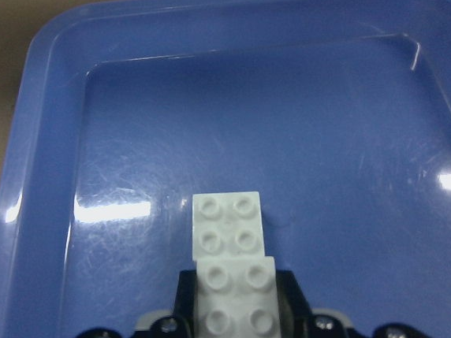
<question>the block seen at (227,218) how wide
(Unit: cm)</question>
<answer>3.1 cm</answer>
